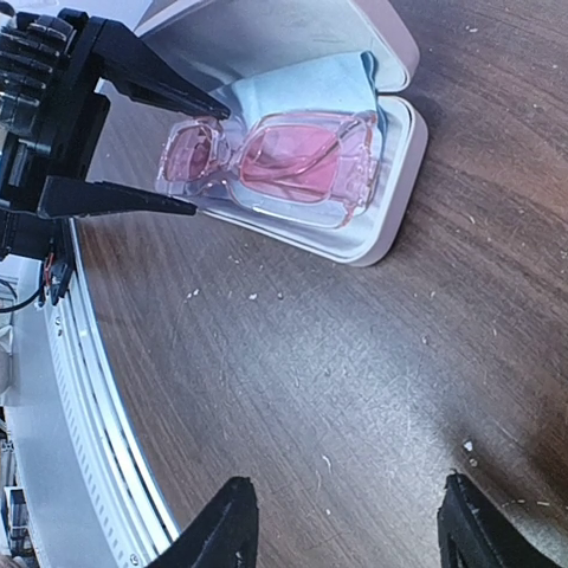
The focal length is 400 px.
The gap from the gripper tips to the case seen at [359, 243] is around 90 millimeters.
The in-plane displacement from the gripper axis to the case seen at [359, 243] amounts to 5 millimeters to the right and 40 millimeters up.
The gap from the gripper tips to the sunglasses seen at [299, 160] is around 134 millimeters.
